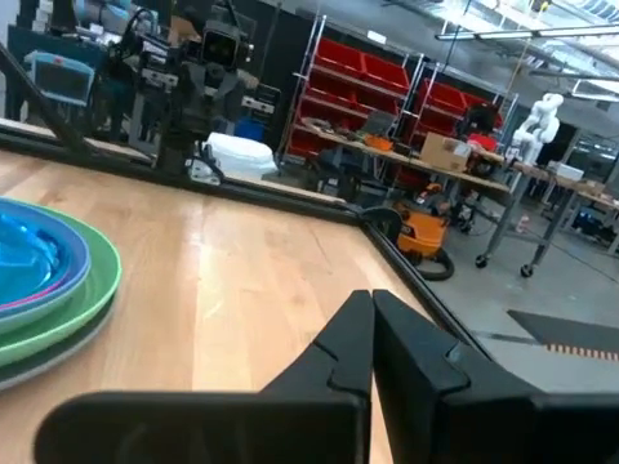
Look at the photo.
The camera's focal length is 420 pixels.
Query: Which one is closer up, the spot at (566, 32) or the spot at (168, 79)?
Result: spot at (168, 79)
Query: does the spot at (255, 365) sit further than 60cm away from the lens
Write 1 for yes and 0 for no.
Result: 0
Query: The spot at (31, 302) and the spot at (462, 266): which is further from the camera?
Result: spot at (462, 266)
Query: depth from camera for the spot at (373, 125)
(in centimetres)
Result: 389.9
